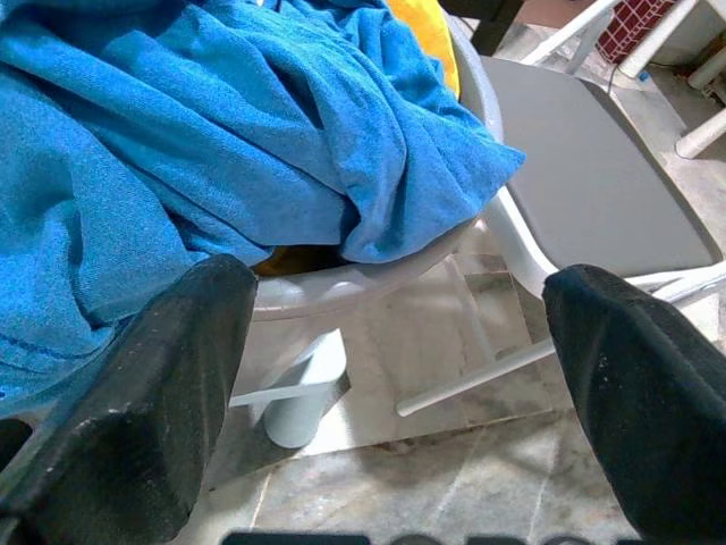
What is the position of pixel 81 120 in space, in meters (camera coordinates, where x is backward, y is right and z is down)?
(-0.126, -0.078, -0.041)

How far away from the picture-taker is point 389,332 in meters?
0.893

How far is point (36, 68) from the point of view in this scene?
116 mm

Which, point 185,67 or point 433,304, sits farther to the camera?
point 433,304

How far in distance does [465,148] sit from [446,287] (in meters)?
0.798

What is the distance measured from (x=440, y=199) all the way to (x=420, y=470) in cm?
70.8

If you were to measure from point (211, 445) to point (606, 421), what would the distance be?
0.071 meters

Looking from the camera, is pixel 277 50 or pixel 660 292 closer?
pixel 277 50

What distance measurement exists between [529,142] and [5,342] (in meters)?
0.598

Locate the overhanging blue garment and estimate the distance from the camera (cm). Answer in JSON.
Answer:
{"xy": [228, 149], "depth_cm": 13.6}

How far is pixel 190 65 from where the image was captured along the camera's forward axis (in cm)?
13.7

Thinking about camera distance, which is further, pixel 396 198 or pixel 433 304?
pixel 433 304

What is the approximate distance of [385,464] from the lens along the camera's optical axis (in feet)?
2.531

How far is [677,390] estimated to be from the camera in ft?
0.207

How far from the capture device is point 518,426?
875mm

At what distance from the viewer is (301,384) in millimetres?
499

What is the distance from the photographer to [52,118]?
119 millimetres

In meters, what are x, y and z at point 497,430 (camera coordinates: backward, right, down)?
(-0.859, 0.251, 0.305)
